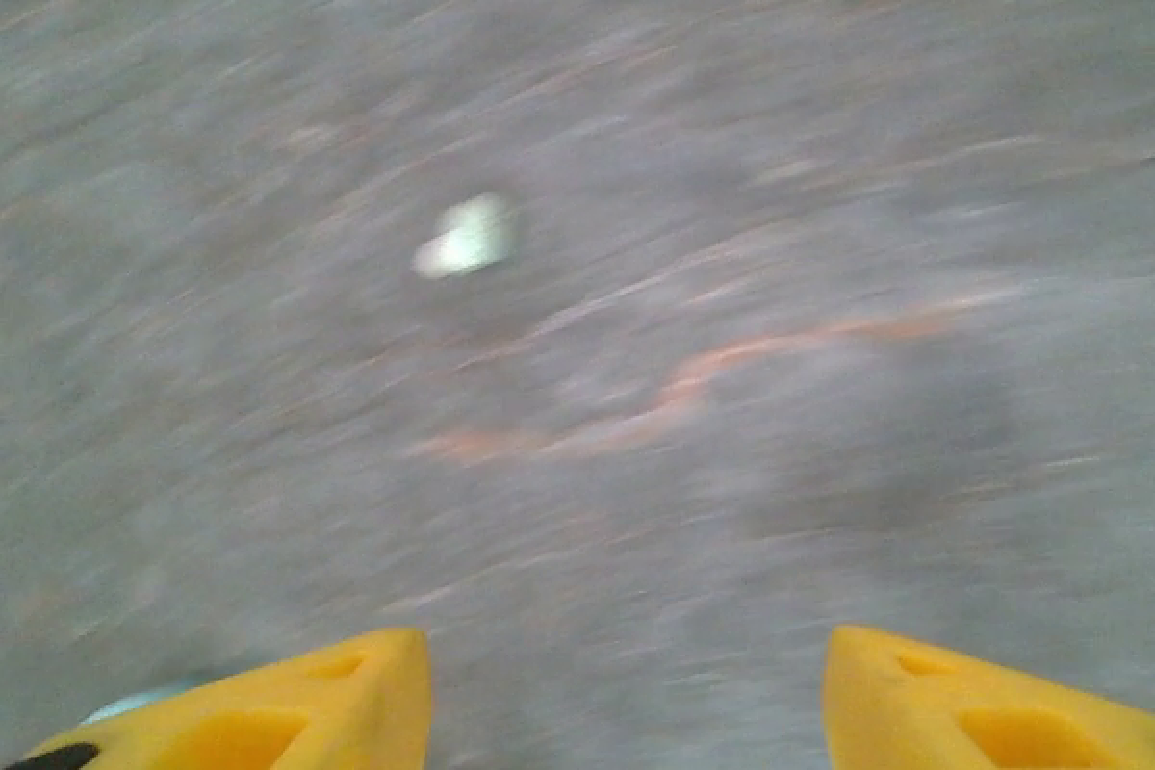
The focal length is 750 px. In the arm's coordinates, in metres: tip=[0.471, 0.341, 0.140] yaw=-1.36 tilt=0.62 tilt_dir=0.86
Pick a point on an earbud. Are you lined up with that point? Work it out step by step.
Earbud: at (464, 237)
Where the gripper would land if lowered straight down: (802, 521)
Gap right in the picture ≈ -0.099 m
Gap up in the picture ≈ 0.083 m
Picture right, in the arm's axes = (cos(yaw), sin(yaw)) = (cos(-1.36), sin(-1.36)) = (0.209, -0.978)
Picture up, in the arm's axes = (-sin(yaw), cos(yaw)) = (0.978, 0.209)
Move = gap right * picture right + gap up * picture up = -0.099 * (0.209, -0.978) + 0.083 * (0.978, 0.209) = (0.060, 0.114) m
Target = tip + move = (0.471, 0.341) + (0.060, 0.114) = (0.531, 0.455) m
Length of the move = sqrt(0.060^2 + 0.114^2) = 0.129 m
Lined up (within 0.02 m)? 0.129 >= 0.02, so no
